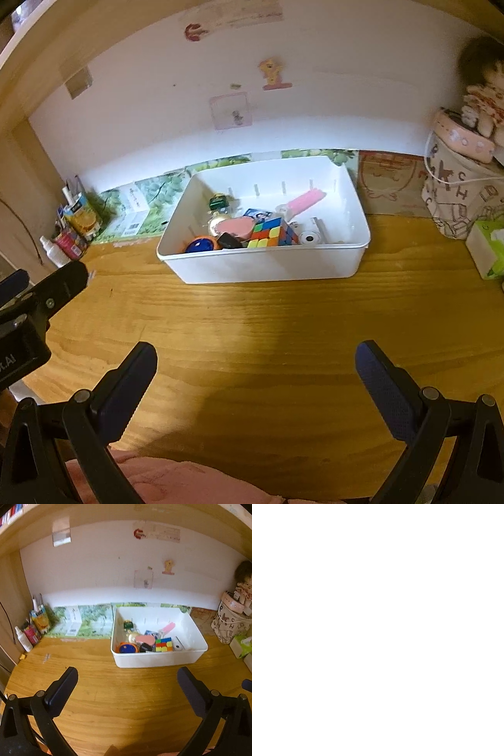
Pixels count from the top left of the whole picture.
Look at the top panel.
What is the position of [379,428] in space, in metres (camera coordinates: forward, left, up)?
(0.198, -0.154, -0.208)

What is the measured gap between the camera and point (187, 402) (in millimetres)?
272

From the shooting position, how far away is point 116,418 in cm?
6.0

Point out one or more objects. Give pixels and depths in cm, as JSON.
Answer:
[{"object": "colour cube", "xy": [272, 231], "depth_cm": 35.1}, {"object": "pink flat bar", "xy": [305, 202], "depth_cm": 45.8}]

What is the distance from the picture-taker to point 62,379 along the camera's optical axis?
320 millimetres

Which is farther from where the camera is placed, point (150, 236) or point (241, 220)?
point (150, 236)

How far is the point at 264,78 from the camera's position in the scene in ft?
1.106

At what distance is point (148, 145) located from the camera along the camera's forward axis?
0.461 meters

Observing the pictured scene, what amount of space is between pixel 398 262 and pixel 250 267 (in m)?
0.243

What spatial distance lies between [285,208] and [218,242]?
0.506 ft

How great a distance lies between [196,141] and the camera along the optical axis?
45.2 centimetres

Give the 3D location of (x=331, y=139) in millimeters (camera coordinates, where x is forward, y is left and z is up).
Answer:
(408, -151, 219)

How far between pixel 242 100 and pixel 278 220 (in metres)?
0.239

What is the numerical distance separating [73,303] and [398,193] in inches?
31.09

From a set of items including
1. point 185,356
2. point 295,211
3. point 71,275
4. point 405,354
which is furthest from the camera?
point 295,211

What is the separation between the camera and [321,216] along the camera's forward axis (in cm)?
44.6

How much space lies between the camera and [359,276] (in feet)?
1.133

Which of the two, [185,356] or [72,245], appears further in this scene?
[72,245]
